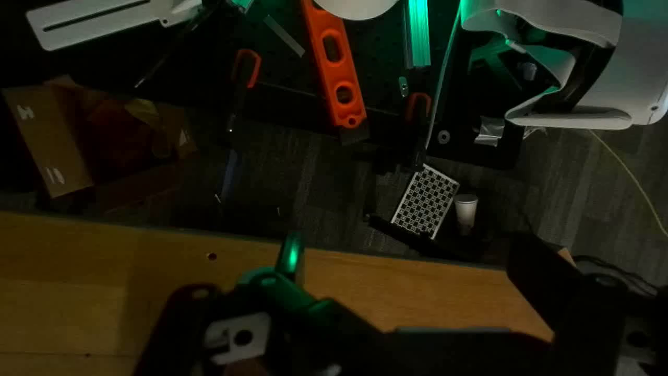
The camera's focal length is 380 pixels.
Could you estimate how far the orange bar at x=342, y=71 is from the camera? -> About 0.461 m.
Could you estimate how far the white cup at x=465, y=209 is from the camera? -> About 1.544 m.
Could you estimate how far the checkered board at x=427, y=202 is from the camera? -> About 1.553 m.
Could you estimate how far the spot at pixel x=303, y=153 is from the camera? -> About 1.406 m.
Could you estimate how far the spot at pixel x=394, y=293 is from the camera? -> About 0.495 m.
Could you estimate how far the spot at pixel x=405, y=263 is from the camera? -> About 0.494 m.
